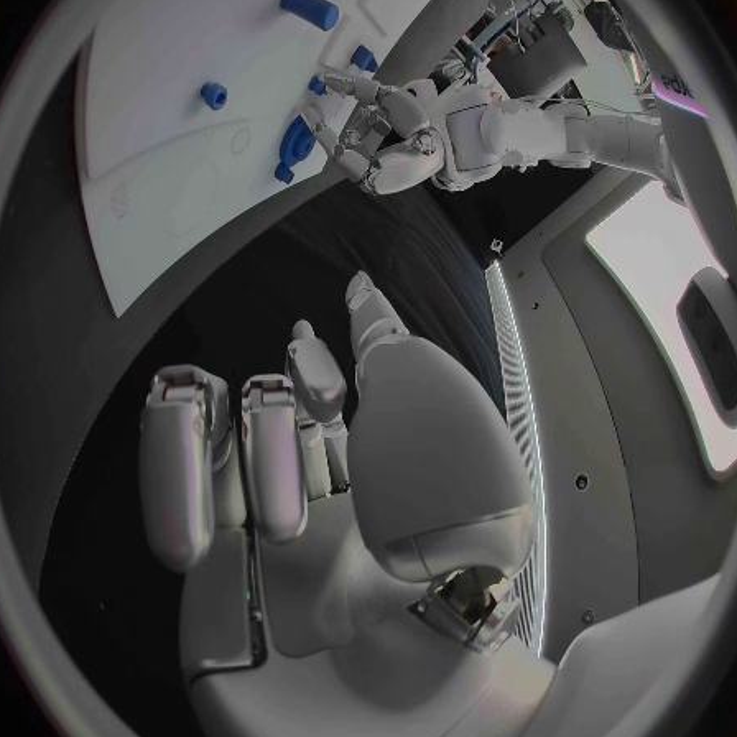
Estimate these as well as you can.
<question>What distance separates the spot at pixel (278, 199) from the camera? Use centimetres. Digits only.</question>
<answer>35</answer>
<question>distance between the spot at pixel (181, 292) and the spot at pixel (244, 162)? Use centimetres. Digits only.</question>
<answer>16</answer>
<question>In this picture, how far from the camera is the spot at pixel (181, 292)? Use centimetres. Digits only.</question>
<answer>23</answer>
<question>What distance separates the spot at pixel (194, 162) from the camera? Use centimetres. Digits only.</question>
<answer>12</answer>
<question>Tell me the distance from the camera to the spot at pixel (242, 168). Use centimetres. Digits only.</question>
<answer>18</answer>
<question>Can you tell how far the spot at pixel (194, 214) is from the camera? Use centimetres. Digits only.</question>
<answer>16</answer>
<question>what is distance of the spot at pixel (194, 216) to the camera
Use centimetres. Digits only.</question>
<answer>16</answer>
<question>Please report the distance between the lens and the spot at pixel (244, 162). Use centimetres. Digits only.</question>
<answer>17</answer>
